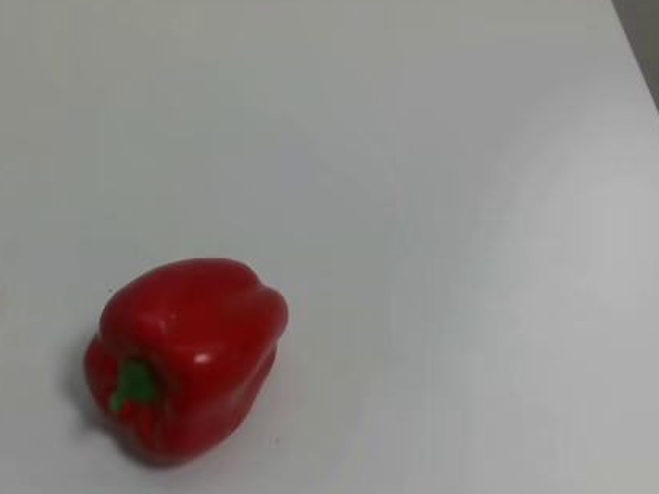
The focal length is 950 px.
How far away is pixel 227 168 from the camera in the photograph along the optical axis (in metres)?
0.55

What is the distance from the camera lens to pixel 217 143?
0.56 meters

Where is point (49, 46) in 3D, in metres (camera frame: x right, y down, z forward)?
(-0.182, -0.130, 0.621)

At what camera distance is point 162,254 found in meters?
0.50

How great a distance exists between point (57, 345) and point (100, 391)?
0.07m

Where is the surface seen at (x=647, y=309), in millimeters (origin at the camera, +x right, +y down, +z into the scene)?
(158, 32, 487)

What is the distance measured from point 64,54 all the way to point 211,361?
321mm

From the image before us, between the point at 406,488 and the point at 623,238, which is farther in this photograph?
the point at 623,238

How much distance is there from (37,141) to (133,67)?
0.09 m

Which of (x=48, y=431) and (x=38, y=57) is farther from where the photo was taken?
(x=38, y=57)

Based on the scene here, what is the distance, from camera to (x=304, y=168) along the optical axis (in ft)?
1.81

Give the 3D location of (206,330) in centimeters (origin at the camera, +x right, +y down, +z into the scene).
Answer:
(-5.0, 3.4, 38.1)

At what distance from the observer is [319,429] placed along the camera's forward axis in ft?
1.41

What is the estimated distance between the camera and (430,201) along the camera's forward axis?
1.756 feet

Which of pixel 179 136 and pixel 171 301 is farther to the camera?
pixel 179 136

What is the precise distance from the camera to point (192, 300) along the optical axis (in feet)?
1.29

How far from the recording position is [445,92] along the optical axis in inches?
23.76

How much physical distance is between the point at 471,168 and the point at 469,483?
20.6cm

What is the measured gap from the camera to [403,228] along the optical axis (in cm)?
52.0

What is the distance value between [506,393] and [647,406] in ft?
0.21

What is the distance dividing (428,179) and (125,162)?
0.17 meters

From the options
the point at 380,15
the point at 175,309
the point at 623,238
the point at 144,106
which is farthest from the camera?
the point at 380,15

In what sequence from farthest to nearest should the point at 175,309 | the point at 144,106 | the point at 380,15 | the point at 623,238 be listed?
the point at 380,15 → the point at 144,106 → the point at 623,238 → the point at 175,309
